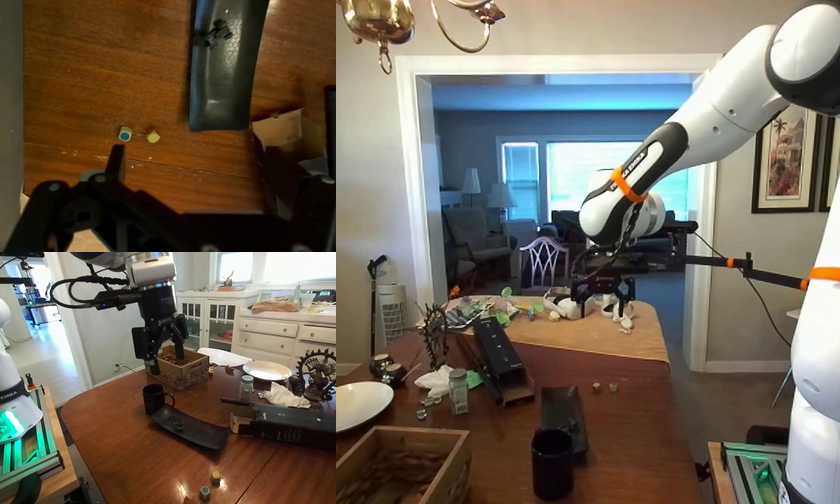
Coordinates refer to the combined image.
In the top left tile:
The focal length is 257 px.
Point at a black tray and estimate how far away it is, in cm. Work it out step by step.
Position in the image: (223, 84)
Opposite edges: (190, 64), (255, 67)
Size in the image = sqrt((255 - 190)^2 + (67 - 64)^2) = 65 px
Actual size ≈ 10.3 cm
Distance = focal length * actual size / size in the image = 257 * 10.3 / 65 = 40.7 cm
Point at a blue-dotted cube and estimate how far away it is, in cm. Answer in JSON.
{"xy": [125, 133], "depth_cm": 44.7}
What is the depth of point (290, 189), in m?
0.129
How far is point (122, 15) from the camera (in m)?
0.373
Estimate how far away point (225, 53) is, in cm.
39.2
